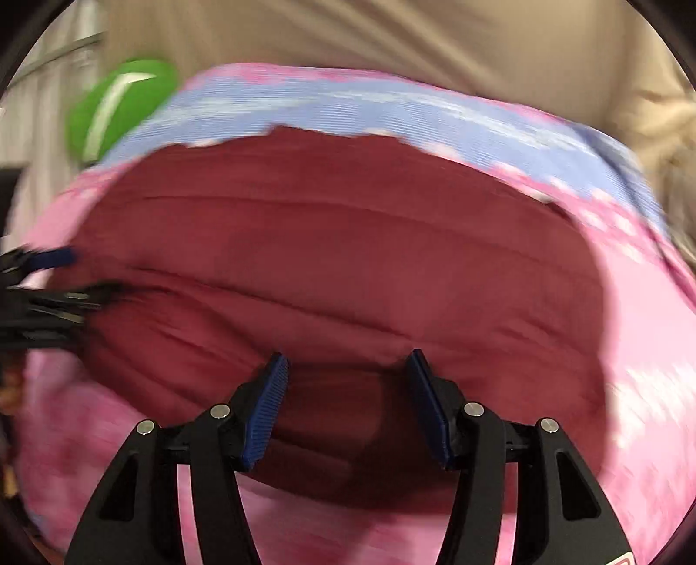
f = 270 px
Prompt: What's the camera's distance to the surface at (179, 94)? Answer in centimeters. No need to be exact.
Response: 43

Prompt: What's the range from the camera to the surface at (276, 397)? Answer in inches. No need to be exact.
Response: 4

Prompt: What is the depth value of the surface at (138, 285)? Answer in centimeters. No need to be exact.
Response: 14

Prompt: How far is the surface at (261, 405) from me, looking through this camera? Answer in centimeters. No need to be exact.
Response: 8

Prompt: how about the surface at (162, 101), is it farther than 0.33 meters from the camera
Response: Yes.

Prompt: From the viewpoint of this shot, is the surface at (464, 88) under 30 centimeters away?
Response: No.

